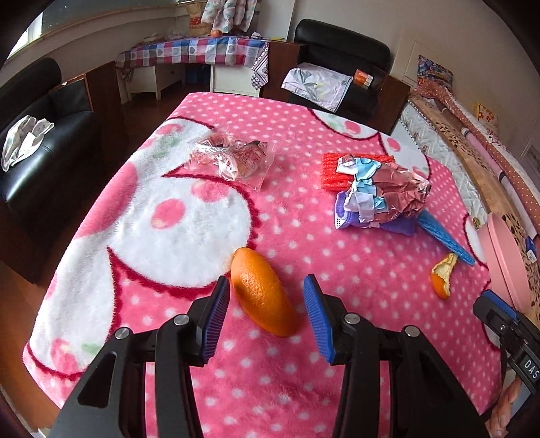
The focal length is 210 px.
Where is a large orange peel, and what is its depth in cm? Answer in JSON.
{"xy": [262, 291], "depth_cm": 12.3}
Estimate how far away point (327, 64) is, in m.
1.19
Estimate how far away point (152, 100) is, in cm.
136.2
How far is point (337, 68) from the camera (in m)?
1.19
